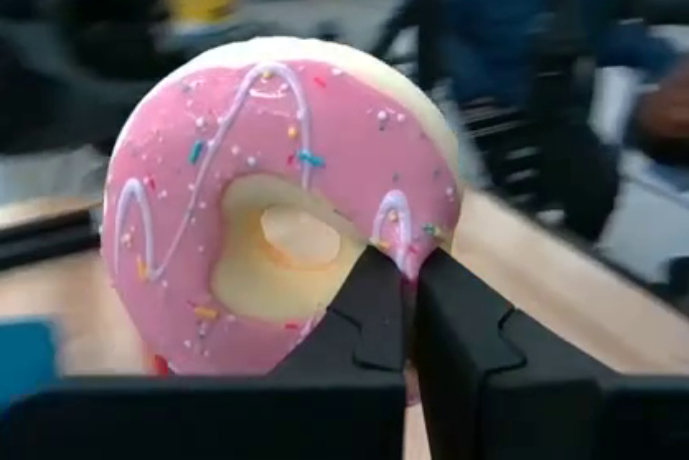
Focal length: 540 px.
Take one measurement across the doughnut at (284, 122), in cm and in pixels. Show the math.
True size ≈ 7.4 cm
Edges: (114, 284), (427, 99)
Size in the image = √((427 − 114)² + (284 − 99)²) = 364 px
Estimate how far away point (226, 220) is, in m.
0.106
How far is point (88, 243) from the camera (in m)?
0.600
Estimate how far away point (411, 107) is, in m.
0.099
